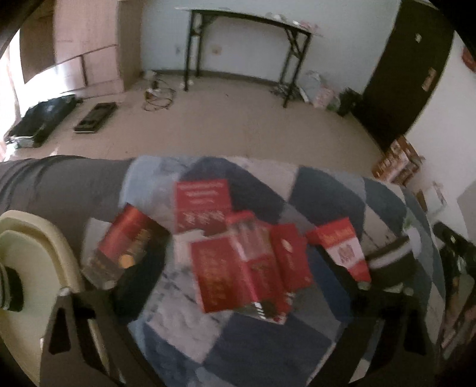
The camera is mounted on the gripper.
The red-and-white box near x=202, y=203 is approximately five centimetres in width.
The estimated depth of the red-and-white box near x=202, y=203 from the camera is eighteen centimetres.
